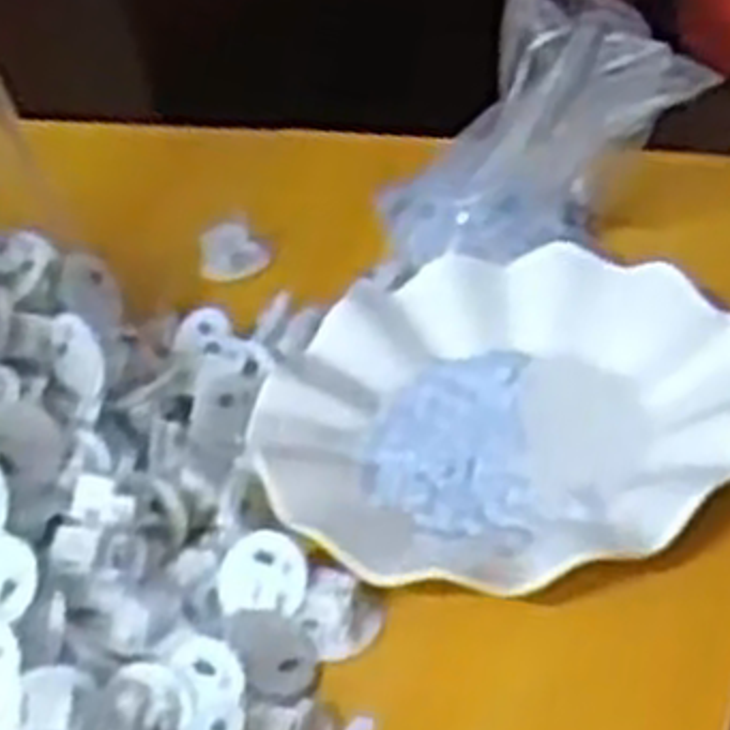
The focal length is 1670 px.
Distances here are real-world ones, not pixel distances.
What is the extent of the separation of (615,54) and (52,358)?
0.244 m

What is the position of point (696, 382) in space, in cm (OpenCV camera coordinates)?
(12.5, 0.7, 62.7)

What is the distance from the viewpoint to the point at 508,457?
631 mm

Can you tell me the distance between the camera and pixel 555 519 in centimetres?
59.9

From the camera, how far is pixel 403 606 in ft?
1.881

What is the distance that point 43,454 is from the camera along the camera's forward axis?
0.613 m

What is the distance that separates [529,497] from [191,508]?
122 millimetres

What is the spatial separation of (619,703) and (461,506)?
0.340ft

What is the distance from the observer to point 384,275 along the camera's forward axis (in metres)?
0.709

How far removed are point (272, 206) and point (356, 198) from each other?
40 millimetres

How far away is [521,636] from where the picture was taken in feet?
1.836

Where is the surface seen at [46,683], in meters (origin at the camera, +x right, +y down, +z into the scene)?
(-0.095, 0.095, 0.531)

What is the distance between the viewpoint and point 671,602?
0.557 m

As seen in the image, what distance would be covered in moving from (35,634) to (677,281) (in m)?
0.278

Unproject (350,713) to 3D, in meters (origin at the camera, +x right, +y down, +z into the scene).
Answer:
(-0.004, 0.110, 0.550)

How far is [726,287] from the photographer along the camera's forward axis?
693 millimetres

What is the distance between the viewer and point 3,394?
61.4 cm
